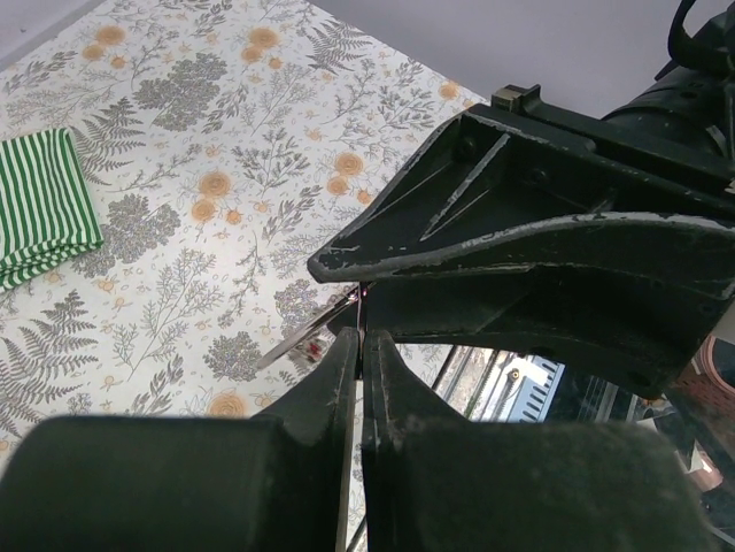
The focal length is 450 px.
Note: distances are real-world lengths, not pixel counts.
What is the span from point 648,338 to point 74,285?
55.5 centimetres

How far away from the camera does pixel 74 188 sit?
52.0 cm

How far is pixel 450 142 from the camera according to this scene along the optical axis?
163 millimetres

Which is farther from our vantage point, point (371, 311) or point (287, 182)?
point (287, 182)

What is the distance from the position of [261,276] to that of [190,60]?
1.200 ft

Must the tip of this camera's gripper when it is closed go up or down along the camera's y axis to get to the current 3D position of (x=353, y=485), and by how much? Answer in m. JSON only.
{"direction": "down", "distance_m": 0.195}

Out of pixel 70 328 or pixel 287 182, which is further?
pixel 287 182

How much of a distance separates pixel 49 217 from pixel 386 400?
0.572 metres

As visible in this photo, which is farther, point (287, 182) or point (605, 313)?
point (287, 182)

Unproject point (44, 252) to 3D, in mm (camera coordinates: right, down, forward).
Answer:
(-359, -33, 485)

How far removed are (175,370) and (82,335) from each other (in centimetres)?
10.9

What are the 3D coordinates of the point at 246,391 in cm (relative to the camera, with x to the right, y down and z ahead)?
(-13.5, 11.9, 48.6)

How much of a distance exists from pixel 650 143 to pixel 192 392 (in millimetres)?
468

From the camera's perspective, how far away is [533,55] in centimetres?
67.9

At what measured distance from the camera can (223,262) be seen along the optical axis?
1.770 feet

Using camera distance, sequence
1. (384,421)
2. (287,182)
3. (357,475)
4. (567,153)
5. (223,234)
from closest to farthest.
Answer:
1. (384,421)
2. (567,153)
3. (357,475)
4. (223,234)
5. (287,182)

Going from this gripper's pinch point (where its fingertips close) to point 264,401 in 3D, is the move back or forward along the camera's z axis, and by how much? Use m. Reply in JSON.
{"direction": "forward", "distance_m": 0.336}

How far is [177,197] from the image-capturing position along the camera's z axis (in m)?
0.564

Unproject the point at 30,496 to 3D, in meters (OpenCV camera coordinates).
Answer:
(-0.023, 0.014, 0.030)

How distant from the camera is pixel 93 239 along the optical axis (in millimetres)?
505

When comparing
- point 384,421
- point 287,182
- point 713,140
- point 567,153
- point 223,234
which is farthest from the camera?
point 287,182

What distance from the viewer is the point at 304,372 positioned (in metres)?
0.505

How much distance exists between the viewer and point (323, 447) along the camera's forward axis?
44 mm

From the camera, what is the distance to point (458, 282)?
0.566 feet

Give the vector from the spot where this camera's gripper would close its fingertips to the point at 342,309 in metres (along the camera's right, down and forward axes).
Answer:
(-0.007, -0.008, 0.019)

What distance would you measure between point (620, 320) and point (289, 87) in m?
0.624

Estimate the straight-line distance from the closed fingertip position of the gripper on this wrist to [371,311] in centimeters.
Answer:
2.0
